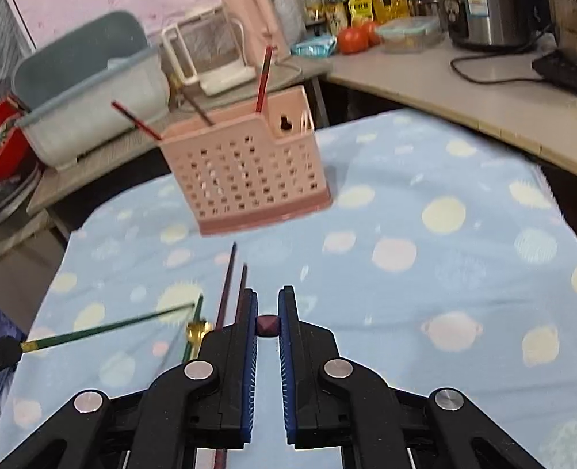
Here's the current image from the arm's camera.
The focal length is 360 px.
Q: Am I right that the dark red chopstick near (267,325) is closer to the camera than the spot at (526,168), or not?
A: yes
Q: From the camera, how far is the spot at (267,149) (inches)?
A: 16.0 inches
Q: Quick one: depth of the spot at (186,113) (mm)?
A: 791 millimetres
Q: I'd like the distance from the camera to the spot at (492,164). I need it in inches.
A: 17.0 inches
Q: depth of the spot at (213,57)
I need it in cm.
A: 98.1 centimetres
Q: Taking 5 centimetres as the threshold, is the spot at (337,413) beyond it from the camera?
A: yes
